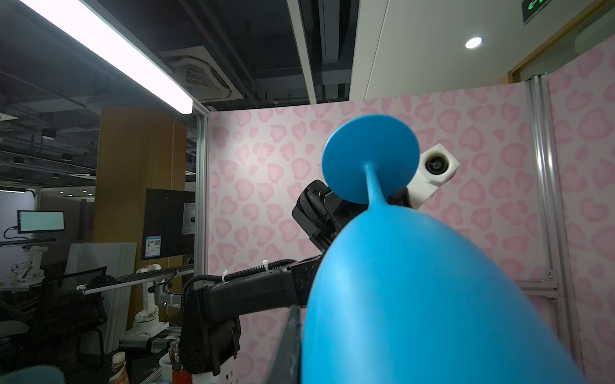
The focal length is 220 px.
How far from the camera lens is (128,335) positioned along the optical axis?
107.2cm

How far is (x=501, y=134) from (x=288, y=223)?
693 millimetres

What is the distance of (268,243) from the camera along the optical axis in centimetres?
72.9

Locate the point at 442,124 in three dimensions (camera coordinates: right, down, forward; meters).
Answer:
(0.420, -0.198, 0.698)

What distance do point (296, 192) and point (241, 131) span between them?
0.282 meters

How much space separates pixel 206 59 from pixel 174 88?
2087 mm

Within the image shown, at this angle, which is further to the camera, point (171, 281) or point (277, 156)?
point (171, 281)

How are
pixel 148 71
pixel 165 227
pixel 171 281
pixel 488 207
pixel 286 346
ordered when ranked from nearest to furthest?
pixel 286 346, pixel 148 71, pixel 488 207, pixel 165 227, pixel 171 281

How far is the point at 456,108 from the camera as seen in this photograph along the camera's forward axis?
69.6cm

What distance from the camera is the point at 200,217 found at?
728mm

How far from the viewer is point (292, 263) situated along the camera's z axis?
0.338 meters

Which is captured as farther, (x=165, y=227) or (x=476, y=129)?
(x=165, y=227)

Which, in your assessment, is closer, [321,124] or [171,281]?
[321,124]

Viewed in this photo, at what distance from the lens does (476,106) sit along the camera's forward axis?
687 mm

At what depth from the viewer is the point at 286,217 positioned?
73.2cm

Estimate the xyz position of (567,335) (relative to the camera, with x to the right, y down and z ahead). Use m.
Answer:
(0.667, 0.345, 0.576)

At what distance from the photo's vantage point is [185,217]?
84.6 cm

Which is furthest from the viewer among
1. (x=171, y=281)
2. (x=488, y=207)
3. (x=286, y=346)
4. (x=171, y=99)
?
(x=171, y=281)

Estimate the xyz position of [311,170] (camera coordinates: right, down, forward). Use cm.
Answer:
(1.4, -6.5, 74.0)

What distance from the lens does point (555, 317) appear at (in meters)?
0.598

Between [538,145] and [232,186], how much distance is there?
92.0 cm

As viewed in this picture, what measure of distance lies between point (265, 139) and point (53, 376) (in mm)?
1266

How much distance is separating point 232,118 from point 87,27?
41.7 cm
